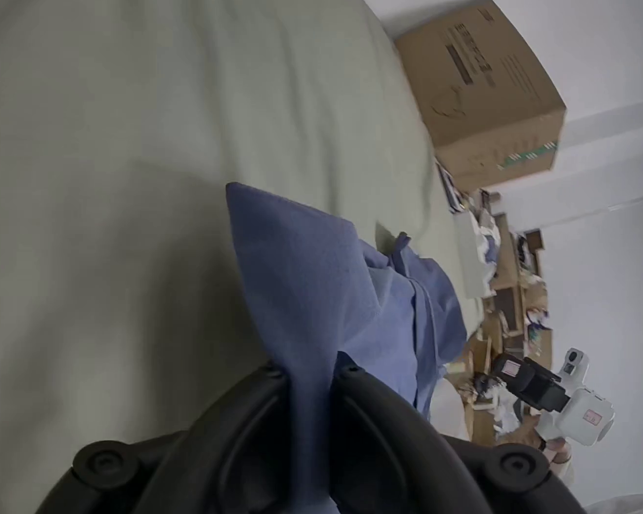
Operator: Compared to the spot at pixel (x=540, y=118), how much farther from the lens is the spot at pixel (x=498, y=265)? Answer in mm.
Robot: 1010 millimeters
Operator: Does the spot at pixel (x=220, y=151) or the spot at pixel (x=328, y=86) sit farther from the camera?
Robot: The spot at pixel (x=328, y=86)
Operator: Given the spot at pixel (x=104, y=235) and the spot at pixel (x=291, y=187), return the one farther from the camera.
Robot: The spot at pixel (x=291, y=187)
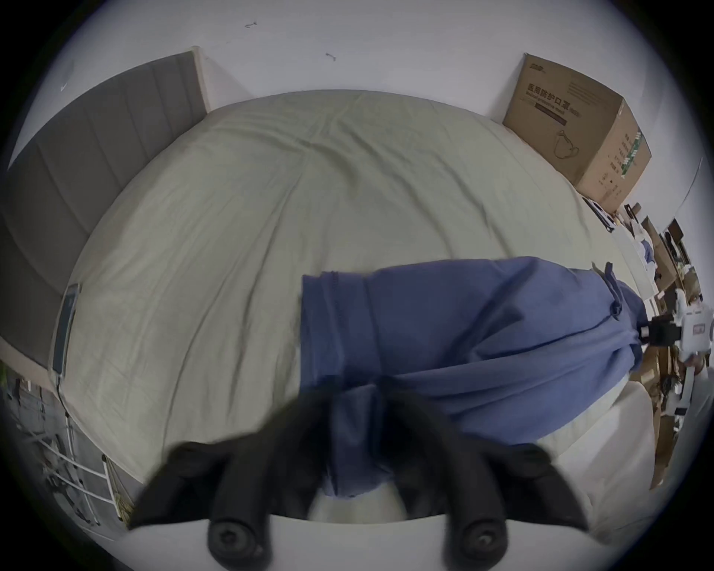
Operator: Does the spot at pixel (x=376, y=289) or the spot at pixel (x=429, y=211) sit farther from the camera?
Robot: The spot at pixel (x=429, y=211)
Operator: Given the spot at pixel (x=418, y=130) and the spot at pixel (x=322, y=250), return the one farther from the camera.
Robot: The spot at pixel (x=418, y=130)
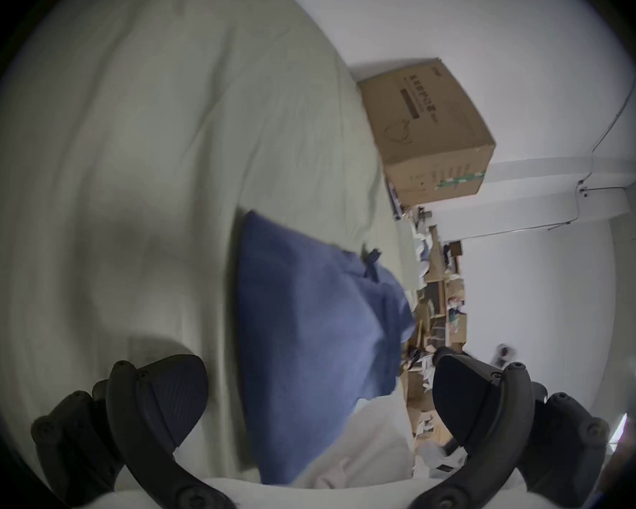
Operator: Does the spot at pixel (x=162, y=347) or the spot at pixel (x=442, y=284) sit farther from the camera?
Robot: The spot at pixel (x=442, y=284)
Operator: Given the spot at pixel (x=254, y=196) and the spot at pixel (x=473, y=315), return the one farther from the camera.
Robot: The spot at pixel (x=473, y=315)
